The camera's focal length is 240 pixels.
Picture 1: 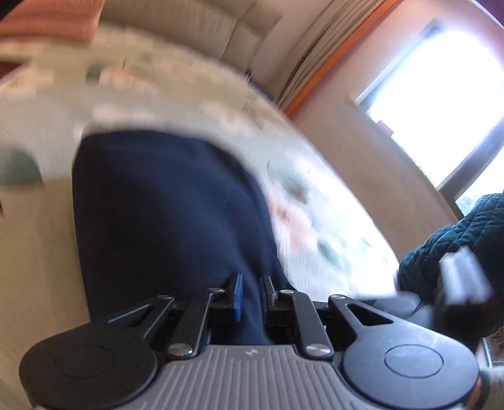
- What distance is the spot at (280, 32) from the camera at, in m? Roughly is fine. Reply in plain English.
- From the lens, the spot at (280, 32) is about 1.5 m away.
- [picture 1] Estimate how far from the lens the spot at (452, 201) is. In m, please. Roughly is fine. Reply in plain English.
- Seen from the camera, the spot at (452, 201) lies at a depth of 1.3 m.
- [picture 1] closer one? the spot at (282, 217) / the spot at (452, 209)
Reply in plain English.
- Of the two, the spot at (282, 217) and the spot at (452, 209), the one nearest the camera is the spot at (282, 217).
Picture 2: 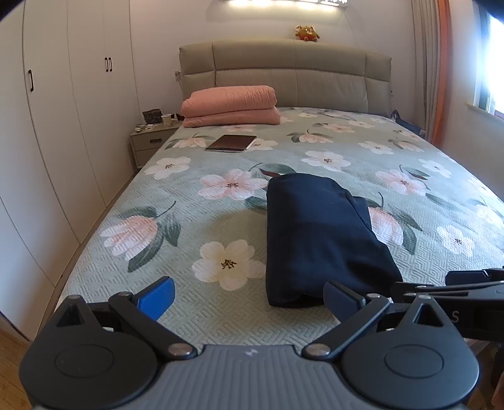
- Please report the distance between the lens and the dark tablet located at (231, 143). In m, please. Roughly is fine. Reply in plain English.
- Measured from the camera, the dark tablet located at (231, 143) is 1.1 m away.
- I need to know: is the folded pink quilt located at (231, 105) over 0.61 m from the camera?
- yep
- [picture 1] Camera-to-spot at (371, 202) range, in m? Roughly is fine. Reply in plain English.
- The range from the camera to the spot at (371, 202) is 1.6 m.
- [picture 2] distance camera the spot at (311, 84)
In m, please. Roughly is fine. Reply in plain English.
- The scene depth at the spot at (311, 84) is 1.7 m.
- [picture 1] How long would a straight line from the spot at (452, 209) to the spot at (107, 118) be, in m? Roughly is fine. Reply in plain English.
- A string stretched from the spot at (452, 209) to the spot at (107, 118) would measure 2.0 m.
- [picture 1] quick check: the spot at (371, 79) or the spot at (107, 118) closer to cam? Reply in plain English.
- For the spot at (371, 79) versus the spot at (107, 118), closer to the camera is the spot at (107, 118).
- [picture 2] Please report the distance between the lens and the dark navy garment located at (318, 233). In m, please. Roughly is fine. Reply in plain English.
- The range from the camera to the dark navy garment located at (318, 233) is 0.4 m.
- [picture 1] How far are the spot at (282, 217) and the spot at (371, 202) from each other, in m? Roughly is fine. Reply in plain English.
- The estimated distance from the spot at (371, 202) to the spot at (282, 217) is 1.4 m.
